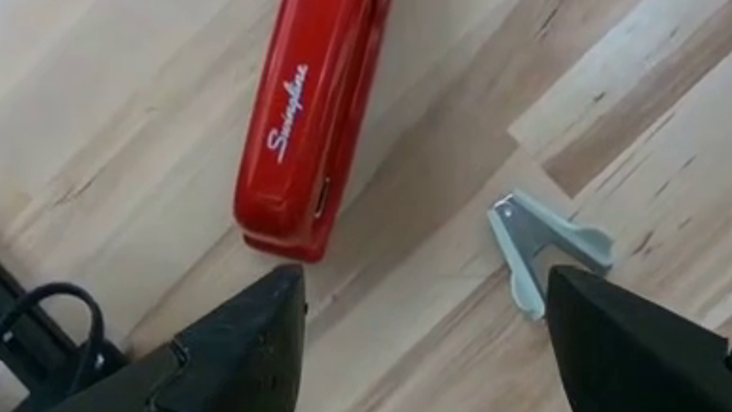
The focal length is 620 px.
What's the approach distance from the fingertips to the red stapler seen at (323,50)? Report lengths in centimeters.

14.1 centimeters

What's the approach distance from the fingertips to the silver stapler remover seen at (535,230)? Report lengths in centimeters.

15.4 centimeters

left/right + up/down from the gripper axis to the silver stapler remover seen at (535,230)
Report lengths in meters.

right: 0.064 meters, down: 0.054 meters

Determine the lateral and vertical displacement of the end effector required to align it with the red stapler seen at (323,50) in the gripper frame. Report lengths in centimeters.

left: 2.8 centimeters, up: 2.6 centimeters

